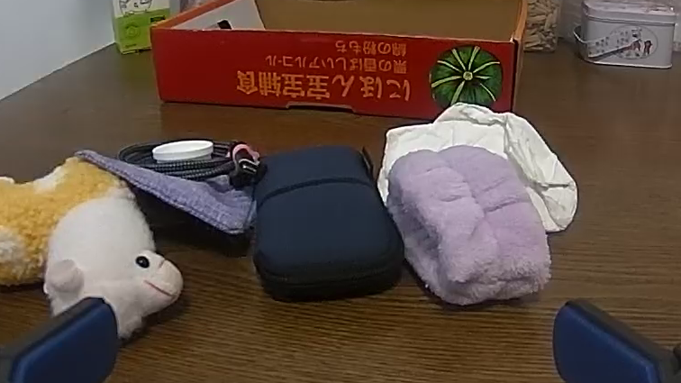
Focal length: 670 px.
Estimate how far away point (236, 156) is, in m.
0.420
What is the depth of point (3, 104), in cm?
64.0
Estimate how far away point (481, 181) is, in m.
0.320
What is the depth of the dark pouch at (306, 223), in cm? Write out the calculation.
True span ≈ 7.0 cm
Edge pixels: (254, 229), (390, 216)
Span in the image = √((390 - 254)² + (229 - 216)²) = 137 px
Distance from the camera = focal length · true span / span in the image = 670 · 7.0 / 137 = 34.2 cm
